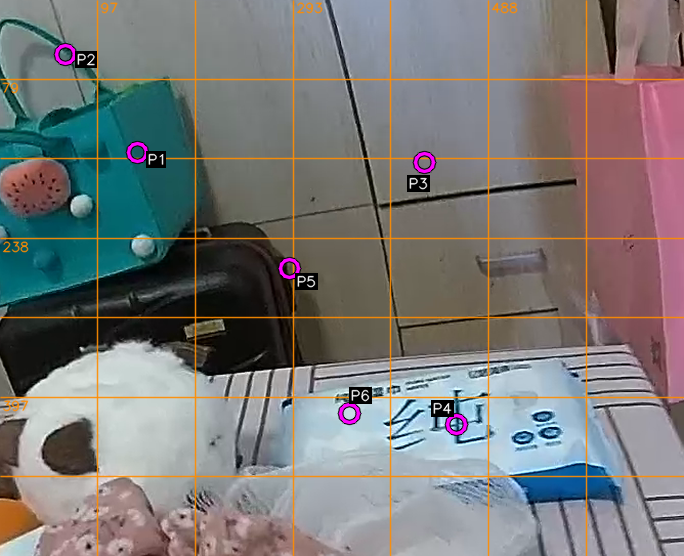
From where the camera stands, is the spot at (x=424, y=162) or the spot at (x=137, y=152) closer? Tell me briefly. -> Closer: the spot at (x=137, y=152)
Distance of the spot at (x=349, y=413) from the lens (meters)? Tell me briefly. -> About 0.300 m.
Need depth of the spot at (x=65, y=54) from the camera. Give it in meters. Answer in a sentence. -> It's roughly 0.985 m from the lens.
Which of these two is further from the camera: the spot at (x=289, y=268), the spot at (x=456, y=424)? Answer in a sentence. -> The spot at (x=289, y=268) sits farther back.
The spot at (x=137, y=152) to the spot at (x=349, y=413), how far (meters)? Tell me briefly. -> 0.637 m or so.
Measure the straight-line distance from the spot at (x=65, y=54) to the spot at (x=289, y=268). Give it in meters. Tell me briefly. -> About 0.440 m apart.
